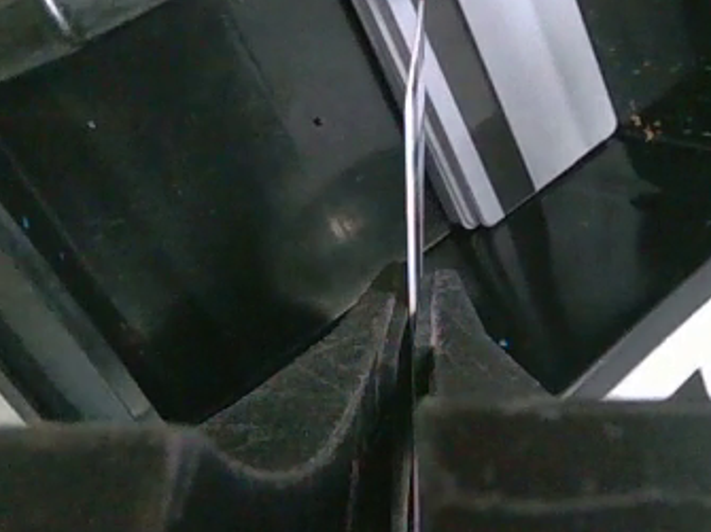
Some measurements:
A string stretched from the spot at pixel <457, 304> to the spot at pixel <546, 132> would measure 11.6 cm.
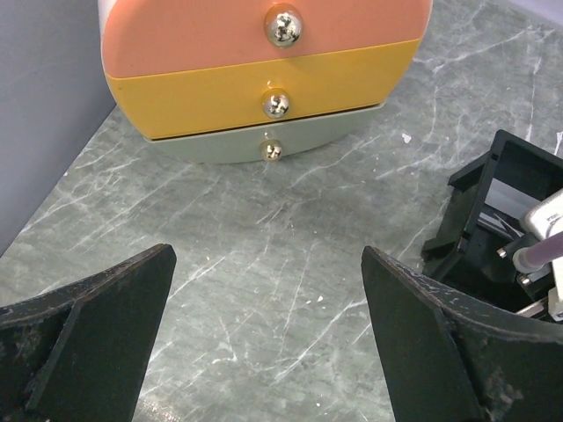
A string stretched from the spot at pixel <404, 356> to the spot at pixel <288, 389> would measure 26.1 cm.
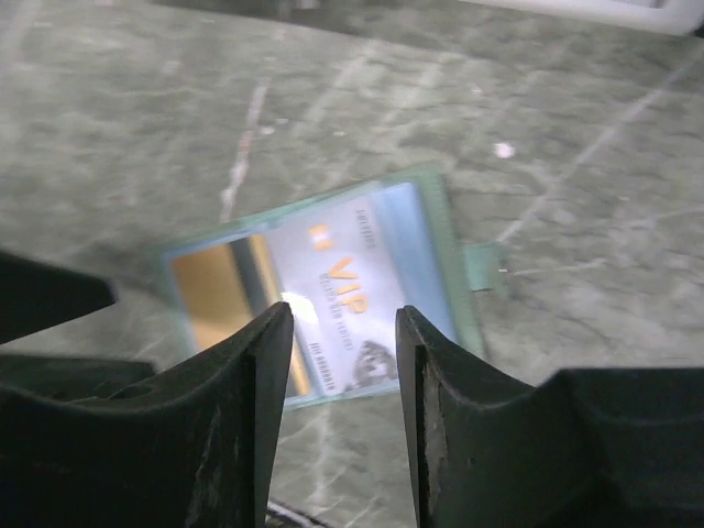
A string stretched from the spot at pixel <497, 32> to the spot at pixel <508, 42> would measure 0.6 cm.
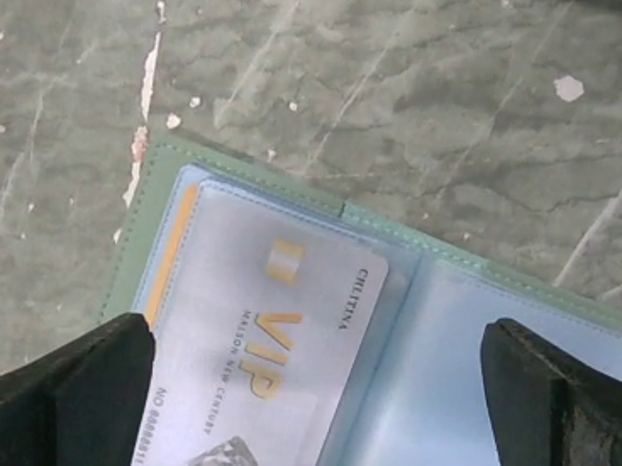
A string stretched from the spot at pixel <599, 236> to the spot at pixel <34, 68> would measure 17.1 cm.
